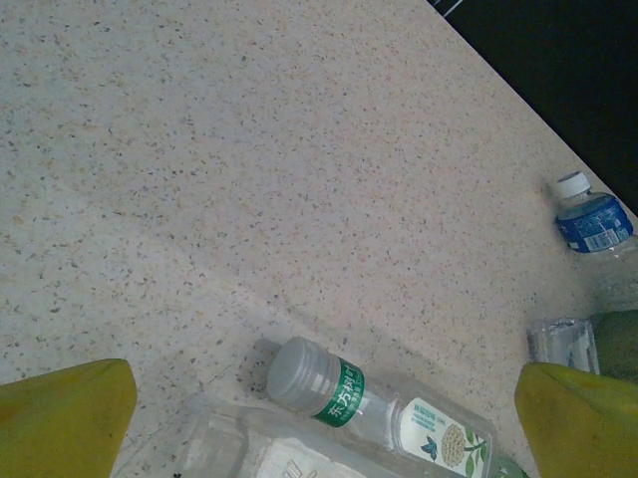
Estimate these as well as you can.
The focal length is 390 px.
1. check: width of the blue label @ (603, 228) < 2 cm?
no
